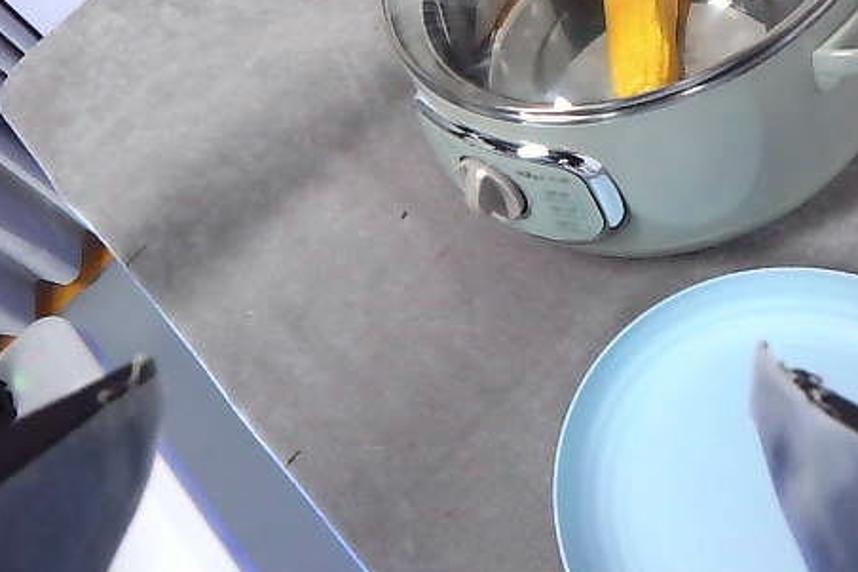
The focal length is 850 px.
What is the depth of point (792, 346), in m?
0.400
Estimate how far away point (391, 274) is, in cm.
51.8
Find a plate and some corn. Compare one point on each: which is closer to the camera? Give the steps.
Plate: pixel (678, 457), depth ≈ 39.4 cm
Corn: pixel (640, 0), depth ≈ 44.4 cm
Depths: 39.4 < 44.4
Closer to the camera: plate
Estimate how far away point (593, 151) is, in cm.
35.9
